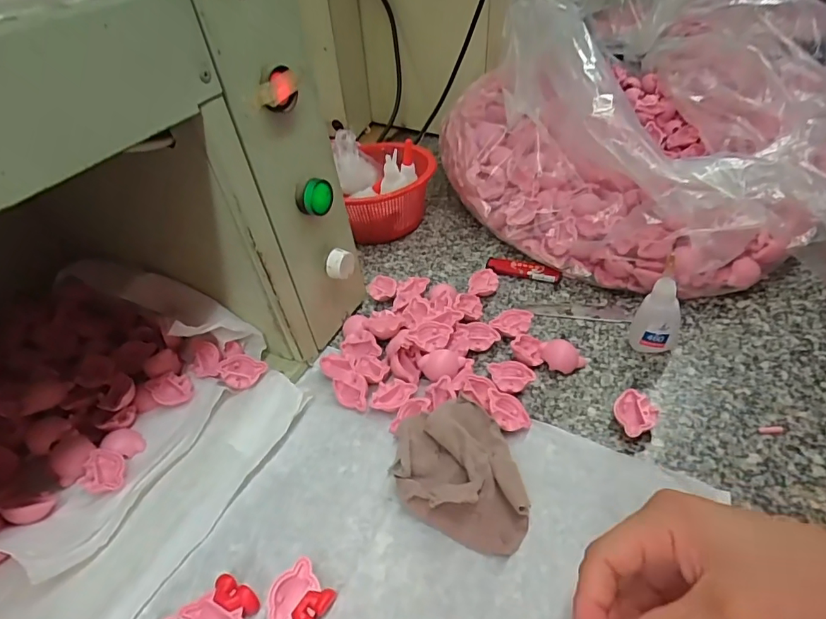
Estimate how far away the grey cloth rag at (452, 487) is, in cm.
32.5
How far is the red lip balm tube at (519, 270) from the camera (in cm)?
48.9
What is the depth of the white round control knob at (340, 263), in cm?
41.1
